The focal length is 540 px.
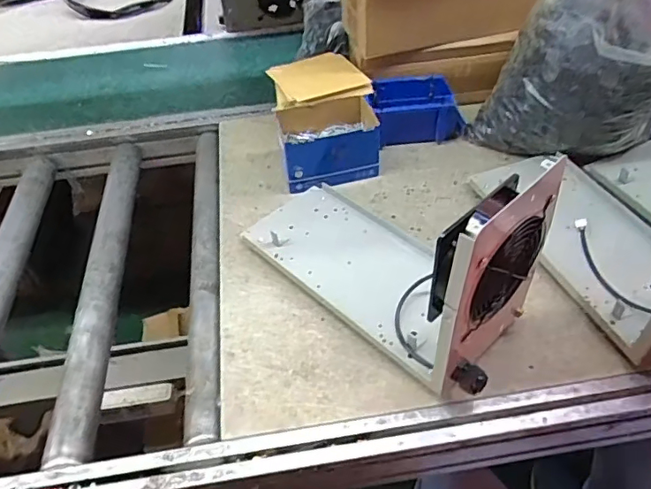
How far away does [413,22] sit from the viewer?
920 mm

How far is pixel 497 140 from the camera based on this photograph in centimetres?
85.4

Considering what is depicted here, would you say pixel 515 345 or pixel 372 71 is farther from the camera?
pixel 372 71

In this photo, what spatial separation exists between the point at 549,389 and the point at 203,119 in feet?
2.38

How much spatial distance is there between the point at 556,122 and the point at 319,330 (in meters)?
0.45

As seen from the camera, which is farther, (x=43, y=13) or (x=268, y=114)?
(x=43, y=13)

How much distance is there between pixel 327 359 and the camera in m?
0.61

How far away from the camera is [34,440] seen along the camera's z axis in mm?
1234

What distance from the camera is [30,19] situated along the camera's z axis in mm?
1382

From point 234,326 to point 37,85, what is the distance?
830mm

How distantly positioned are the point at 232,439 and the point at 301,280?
0.21 meters

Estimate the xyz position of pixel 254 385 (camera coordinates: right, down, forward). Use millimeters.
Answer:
(-78, 155, 592)

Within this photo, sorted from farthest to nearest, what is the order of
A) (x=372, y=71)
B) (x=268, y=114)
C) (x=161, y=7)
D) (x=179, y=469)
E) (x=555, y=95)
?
(x=161, y=7) → (x=268, y=114) → (x=372, y=71) → (x=555, y=95) → (x=179, y=469)

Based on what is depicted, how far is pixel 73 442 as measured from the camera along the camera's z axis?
0.58m

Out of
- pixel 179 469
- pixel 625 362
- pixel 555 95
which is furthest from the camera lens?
pixel 555 95

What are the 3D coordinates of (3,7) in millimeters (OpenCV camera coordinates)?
(-829, -610, 1388)

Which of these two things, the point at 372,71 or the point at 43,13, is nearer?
the point at 372,71

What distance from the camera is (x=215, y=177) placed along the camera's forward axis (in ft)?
2.86

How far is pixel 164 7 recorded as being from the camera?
54.21 inches

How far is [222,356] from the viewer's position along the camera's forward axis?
62.6 centimetres

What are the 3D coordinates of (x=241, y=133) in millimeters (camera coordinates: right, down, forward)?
(-149, -197, 958)

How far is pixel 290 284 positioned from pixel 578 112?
1.530ft

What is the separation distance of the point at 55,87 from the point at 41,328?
2.601ft
